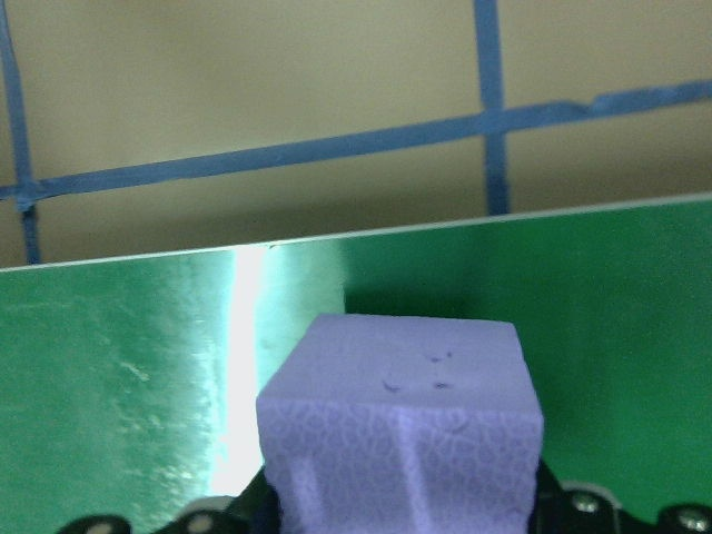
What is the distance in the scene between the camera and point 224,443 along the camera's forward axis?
7.70 inches

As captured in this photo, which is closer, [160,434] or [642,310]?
[642,310]

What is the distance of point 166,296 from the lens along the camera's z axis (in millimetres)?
194

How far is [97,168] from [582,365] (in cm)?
24.6

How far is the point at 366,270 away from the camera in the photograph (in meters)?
0.183

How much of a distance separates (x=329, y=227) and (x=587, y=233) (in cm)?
12.2

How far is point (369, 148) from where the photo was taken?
0.246 metres

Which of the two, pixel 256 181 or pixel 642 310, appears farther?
pixel 256 181

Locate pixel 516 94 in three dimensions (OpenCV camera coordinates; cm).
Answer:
(7.1, -7.8, 23.3)

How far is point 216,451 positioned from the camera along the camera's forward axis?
19.6cm

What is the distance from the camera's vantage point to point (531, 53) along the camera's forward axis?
23.1cm

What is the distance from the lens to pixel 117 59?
261 mm

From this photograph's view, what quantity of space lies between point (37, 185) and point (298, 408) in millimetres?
234

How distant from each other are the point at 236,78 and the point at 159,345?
135 millimetres

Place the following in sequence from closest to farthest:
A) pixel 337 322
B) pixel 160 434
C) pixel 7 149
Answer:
pixel 337 322
pixel 160 434
pixel 7 149

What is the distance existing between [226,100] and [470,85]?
4.64 inches

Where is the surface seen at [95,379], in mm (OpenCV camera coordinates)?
(-104, 44, 201)

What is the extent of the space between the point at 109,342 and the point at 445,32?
0.644 ft

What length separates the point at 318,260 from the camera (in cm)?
18.5

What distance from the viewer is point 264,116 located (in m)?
0.252

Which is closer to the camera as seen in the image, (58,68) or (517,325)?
(517,325)

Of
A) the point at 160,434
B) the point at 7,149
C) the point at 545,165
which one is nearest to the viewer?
the point at 160,434

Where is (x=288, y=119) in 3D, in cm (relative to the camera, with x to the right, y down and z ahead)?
(-3.5, -7.1, 25.0)
